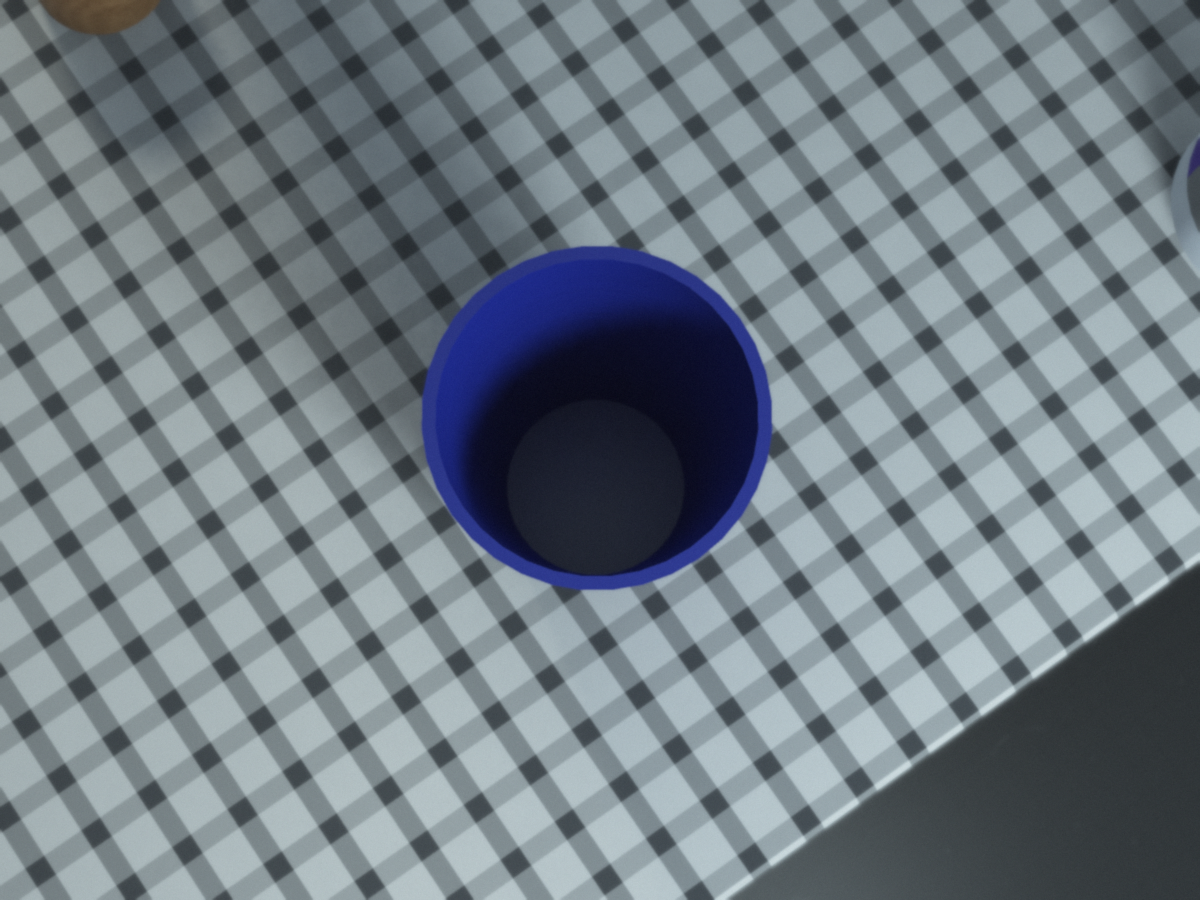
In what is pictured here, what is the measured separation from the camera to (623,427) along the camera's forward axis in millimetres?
523

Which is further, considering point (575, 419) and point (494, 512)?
point (575, 419)

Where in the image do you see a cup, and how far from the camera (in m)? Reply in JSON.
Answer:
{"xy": [596, 418], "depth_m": 0.523}

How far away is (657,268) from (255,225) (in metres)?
0.153

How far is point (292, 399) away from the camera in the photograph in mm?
527

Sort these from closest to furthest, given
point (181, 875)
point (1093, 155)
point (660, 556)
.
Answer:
point (660, 556) < point (181, 875) < point (1093, 155)

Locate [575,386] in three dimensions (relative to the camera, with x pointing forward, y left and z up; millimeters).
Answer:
(511, 6, 16)

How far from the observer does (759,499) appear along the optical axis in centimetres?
52.3

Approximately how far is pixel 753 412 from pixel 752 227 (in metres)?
0.121

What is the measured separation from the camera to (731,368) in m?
0.439

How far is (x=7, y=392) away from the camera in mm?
527

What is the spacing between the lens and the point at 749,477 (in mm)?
420

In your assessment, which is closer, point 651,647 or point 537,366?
point 537,366

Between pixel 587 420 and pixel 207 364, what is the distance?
103 millimetres

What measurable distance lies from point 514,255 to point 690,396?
3.15 inches

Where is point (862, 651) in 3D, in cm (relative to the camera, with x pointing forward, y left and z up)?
(51.7, -6.9, -5.3)

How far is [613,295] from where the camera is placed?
44.8 centimetres

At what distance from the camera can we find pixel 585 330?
1.547ft
